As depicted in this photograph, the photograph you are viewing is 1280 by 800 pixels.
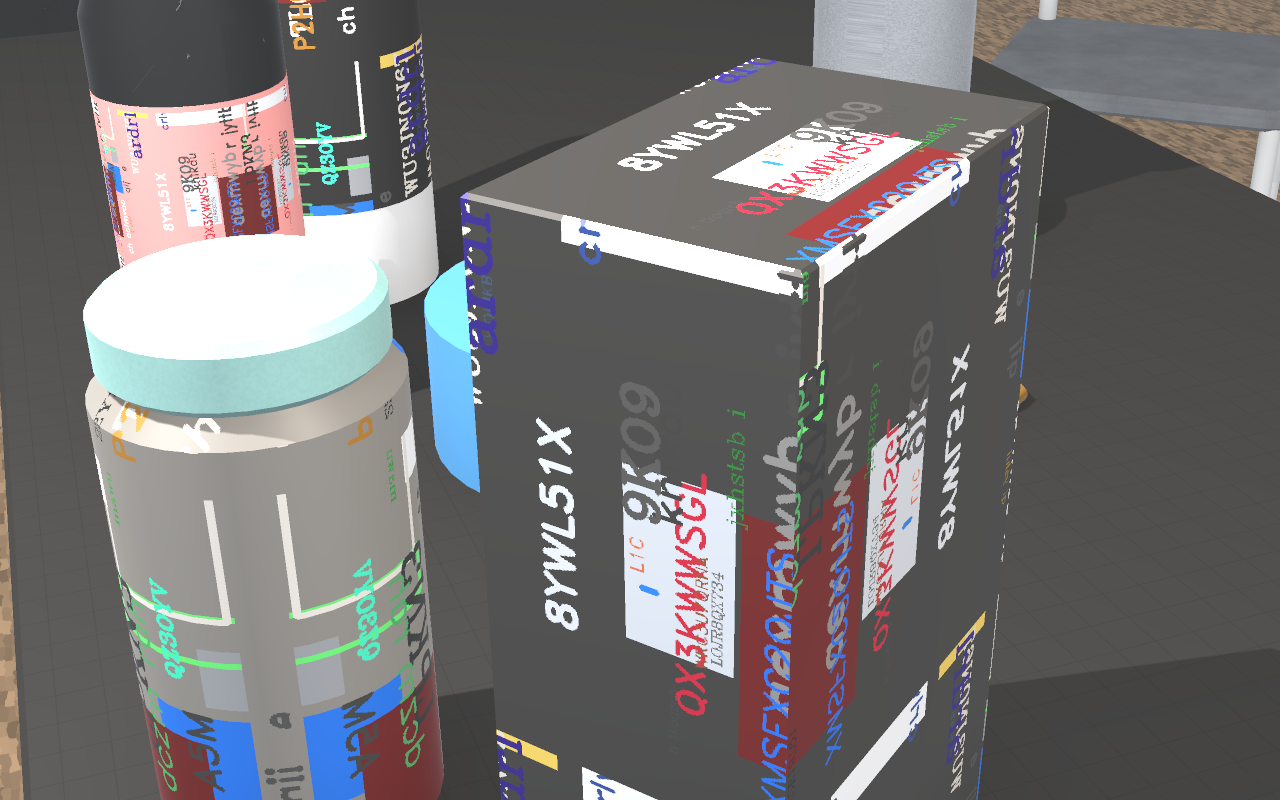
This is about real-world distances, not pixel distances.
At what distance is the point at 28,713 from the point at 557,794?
174 mm

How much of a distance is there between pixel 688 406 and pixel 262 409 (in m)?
0.093

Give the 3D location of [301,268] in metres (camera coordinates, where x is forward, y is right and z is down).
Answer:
(0.330, -0.068, -0.027)

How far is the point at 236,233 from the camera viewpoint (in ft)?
1.667

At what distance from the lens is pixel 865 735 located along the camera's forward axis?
11.86 inches

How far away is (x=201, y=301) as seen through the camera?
1.037 feet

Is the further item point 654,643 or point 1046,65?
point 1046,65

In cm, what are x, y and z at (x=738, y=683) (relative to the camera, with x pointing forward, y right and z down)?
(27.1, 1.6, 4.7)

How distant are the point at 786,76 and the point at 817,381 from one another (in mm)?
95

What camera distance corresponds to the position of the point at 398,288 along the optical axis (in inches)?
25.15

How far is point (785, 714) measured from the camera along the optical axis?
0.878 feet

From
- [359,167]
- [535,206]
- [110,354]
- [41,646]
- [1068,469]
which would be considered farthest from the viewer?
[359,167]

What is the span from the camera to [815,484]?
0.253 metres

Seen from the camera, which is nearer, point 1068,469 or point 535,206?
point 535,206

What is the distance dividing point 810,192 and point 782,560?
0.192ft

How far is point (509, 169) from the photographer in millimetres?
778

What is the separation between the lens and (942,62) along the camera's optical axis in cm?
65.6

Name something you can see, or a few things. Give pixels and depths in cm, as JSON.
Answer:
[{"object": "jar", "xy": [267, 520], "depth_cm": 31.1}]
